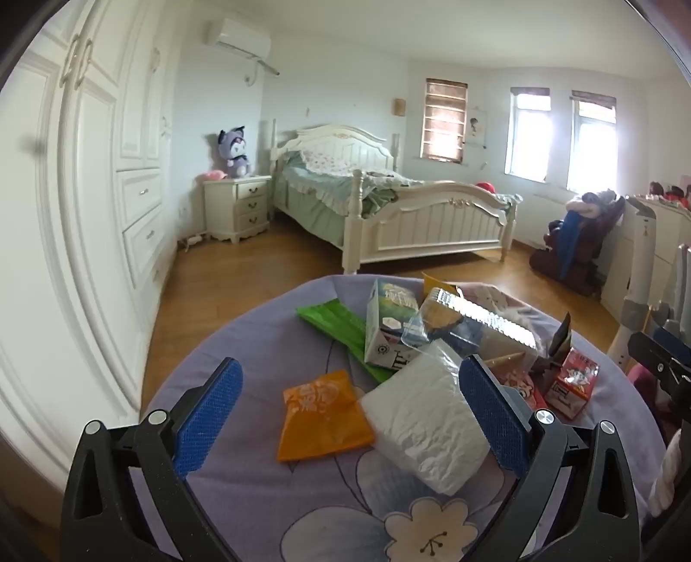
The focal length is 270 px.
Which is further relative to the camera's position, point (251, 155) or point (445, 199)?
point (251, 155)

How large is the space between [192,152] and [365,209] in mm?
1807

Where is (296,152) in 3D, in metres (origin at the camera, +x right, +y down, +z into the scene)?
(-0.616, -1.638, 2.893)

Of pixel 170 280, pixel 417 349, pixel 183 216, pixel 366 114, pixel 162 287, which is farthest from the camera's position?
pixel 366 114

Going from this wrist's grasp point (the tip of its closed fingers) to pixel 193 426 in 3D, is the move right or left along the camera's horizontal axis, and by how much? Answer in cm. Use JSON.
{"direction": "left", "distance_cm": 4.9}

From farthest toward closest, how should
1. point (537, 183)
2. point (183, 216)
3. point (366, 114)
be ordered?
point (366, 114) → point (537, 183) → point (183, 216)

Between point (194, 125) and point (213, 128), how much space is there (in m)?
0.25

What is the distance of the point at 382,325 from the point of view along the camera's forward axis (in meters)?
0.24

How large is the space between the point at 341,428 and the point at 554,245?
2793 millimetres

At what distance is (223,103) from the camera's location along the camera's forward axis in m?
2.04

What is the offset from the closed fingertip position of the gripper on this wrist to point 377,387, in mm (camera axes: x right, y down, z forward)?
(25, 47, 77)

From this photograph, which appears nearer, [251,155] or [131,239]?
[131,239]

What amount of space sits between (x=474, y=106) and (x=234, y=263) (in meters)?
3.92

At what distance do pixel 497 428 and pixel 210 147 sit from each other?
2884 mm

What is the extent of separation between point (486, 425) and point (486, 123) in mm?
4296

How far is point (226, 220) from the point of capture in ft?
7.50

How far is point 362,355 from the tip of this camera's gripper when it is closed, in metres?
0.13

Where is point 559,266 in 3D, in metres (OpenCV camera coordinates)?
(2.043, -0.206, 1.960)

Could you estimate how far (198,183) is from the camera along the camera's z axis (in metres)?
2.15

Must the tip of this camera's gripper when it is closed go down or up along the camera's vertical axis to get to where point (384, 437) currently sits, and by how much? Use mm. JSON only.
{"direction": "down", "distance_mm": 72}

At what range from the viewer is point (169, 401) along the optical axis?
0.603ft

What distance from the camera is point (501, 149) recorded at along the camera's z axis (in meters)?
2.95

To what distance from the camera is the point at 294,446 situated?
167 millimetres

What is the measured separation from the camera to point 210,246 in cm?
225.9

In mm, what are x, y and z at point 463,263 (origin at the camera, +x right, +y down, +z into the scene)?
(1022, -223, 2187)

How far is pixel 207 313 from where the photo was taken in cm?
129.0

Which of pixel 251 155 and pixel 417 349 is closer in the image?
pixel 417 349
